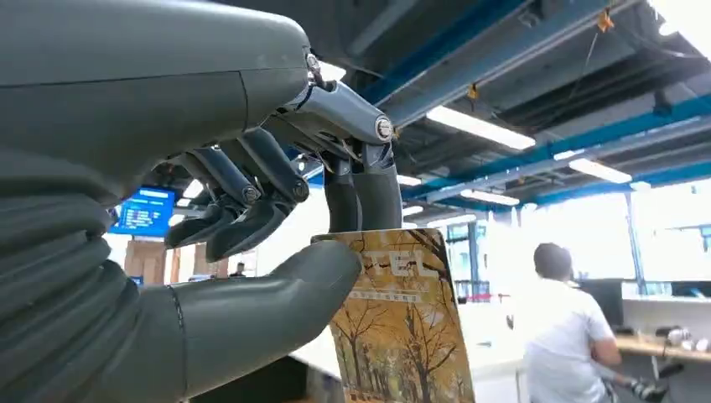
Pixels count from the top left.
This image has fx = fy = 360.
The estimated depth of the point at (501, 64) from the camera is 236 cm.
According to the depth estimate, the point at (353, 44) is 262 cm from the camera.
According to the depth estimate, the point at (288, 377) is 66 cm from the camera.
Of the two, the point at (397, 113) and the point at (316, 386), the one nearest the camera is the point at (316, 386).
